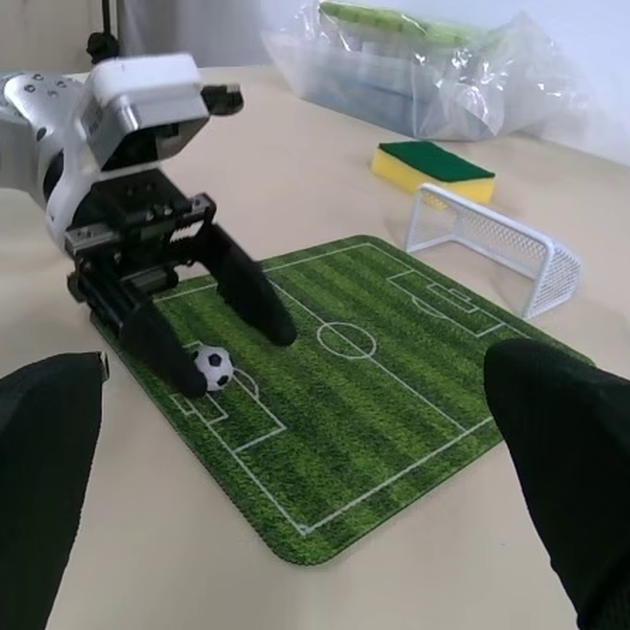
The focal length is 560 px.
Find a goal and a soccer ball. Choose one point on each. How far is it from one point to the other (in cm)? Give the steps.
Goal: at (445, 222), depth: about 49.1 cm
Soccer ball: at (213, 360), depth: about 28.0 cm
Difference across the image: about 21.3 cm
Depth difference = 49.1 - 28.0 = 21.1 cm
Straight-line distance = sqrt(difference across the image^2 + depth difference^2) = sqrt(21.3^2 + 21.1^2) = 30.0 cm
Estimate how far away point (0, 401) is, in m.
0.07
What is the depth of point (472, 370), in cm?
31.4
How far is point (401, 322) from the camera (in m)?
0.35
